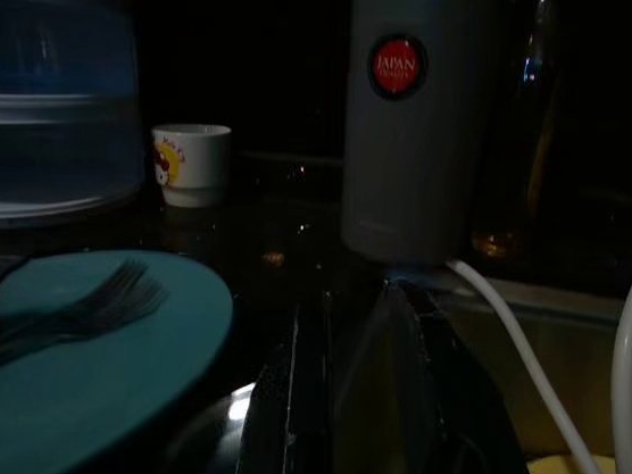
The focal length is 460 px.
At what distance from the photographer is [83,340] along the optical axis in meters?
0.236

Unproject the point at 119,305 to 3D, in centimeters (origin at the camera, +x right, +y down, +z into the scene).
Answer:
(-11.3, 3.9, 26.5)

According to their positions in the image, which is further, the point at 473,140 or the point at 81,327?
the point at 473,140

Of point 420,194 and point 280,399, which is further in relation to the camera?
point 420,194

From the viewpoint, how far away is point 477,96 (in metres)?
0.334

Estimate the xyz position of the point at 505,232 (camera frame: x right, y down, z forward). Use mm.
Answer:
(168, -5, 400)

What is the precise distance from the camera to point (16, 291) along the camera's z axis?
0.911 feet

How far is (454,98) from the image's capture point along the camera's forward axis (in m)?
0.327

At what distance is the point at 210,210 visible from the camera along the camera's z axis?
1.604 ft

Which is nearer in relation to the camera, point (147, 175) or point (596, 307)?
point (596, 307)

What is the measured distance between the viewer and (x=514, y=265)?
395 mm

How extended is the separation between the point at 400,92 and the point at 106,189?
12.35 inches

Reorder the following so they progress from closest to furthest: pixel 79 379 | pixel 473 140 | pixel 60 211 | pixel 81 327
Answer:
pixel 79 379
pixel 81 327
pixel 473 140
pixel 60 211

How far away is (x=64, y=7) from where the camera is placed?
0.395 meters

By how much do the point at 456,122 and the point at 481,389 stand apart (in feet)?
0.969

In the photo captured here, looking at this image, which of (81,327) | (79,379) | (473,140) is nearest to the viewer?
(79,379)

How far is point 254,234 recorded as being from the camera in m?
0.428

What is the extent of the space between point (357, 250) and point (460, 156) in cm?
11.5

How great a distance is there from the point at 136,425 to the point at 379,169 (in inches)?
10.03

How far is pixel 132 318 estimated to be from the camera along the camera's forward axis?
0.833ft

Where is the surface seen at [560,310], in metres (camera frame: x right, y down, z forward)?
(0.203, 0.061, 0.373)

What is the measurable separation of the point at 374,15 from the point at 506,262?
0.235m

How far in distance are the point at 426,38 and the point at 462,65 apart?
0.105 ft
